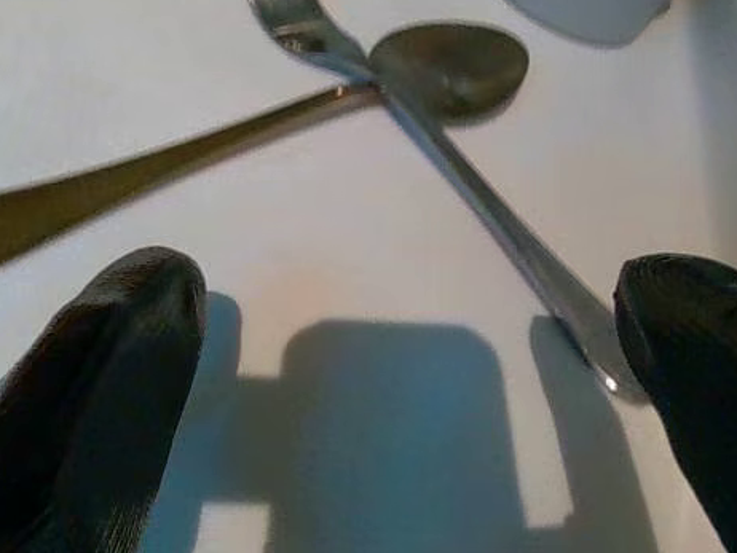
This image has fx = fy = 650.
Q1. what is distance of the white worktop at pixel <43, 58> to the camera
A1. 148 millimeters.

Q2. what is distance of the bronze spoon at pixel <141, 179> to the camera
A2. 136 millimeters.

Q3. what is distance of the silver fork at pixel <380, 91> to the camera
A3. 177 millimeters.

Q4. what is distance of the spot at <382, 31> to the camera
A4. 198 millimeters.

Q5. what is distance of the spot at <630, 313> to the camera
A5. 100 millimeters.

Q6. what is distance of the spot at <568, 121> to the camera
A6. 203 millimeters.

